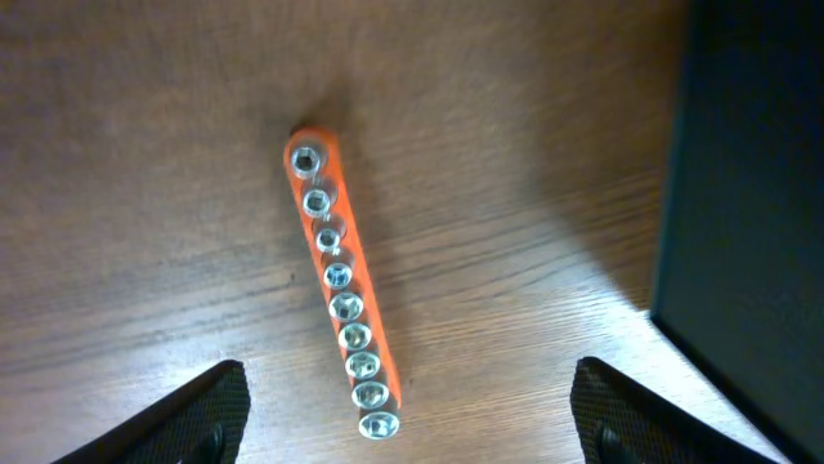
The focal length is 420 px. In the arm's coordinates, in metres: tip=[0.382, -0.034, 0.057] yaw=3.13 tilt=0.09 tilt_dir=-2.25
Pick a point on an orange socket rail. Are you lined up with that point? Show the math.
Orange socket rail: pixel (313, 148)
Going straight down, the gripper lands at: (401, 255)
Error right in the image ≈ -0.027 m
Error up in the image ≈ 0.044 m
Image right, in the arm's axes = (cos(yaw), sin(yaw)) = (cos(3.13), sin(3.13)) = (-1.000, 0.012)
Image up, in the arm's axes = (-sin(yaw), cos(yaw)) = (-0.012, -1.000)
Move = error right × image right + error up × image up = -0.027 × (-1.000, 0.012) + 0.044 × (-0.012, -1.000) = (0.026, -0.044) m
Target = tip + move = (0.382, -0.034) + (0.026, -0.044) = (0.408, -0.078) m
Distance to move = √(0.026² + (-0.044)²) = 0.051 m
Lined up (within 0.02 m)? 0.051 ≥ 0.02, so no
